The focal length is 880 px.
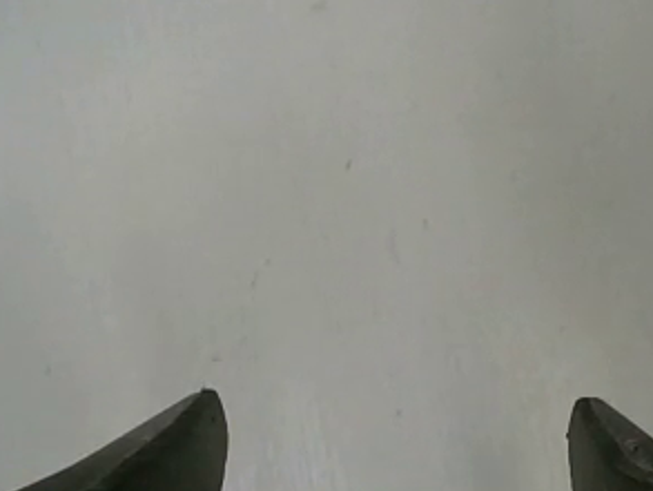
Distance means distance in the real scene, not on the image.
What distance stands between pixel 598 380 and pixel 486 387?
0.133 ft

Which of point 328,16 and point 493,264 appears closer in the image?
point 493,264

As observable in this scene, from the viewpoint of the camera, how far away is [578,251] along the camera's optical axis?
31.8cm

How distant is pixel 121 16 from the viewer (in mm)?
375

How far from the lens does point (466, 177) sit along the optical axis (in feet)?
1.090

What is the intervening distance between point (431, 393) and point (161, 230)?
0.402 ft

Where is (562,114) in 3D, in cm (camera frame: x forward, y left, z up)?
(33.1, -9.1, 5.0)

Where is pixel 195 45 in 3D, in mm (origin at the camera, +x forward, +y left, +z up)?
(366, 51, 79)

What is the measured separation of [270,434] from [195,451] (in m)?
0.194

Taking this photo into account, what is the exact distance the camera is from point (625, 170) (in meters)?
0.321

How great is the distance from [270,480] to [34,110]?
0.177m

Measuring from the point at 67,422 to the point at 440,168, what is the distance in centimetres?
17.1

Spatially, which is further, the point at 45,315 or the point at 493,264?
the point at 45,315

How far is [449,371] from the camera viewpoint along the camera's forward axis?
1.039 feet

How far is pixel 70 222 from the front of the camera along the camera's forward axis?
0.358 metres

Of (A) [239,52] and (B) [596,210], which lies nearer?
(B) [596,210]

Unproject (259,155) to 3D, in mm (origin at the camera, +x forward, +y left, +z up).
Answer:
(350, 25, 34)

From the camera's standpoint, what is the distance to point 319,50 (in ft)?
1.167

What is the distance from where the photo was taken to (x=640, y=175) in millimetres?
320

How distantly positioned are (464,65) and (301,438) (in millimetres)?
156

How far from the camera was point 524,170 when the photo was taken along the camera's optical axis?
0.329m
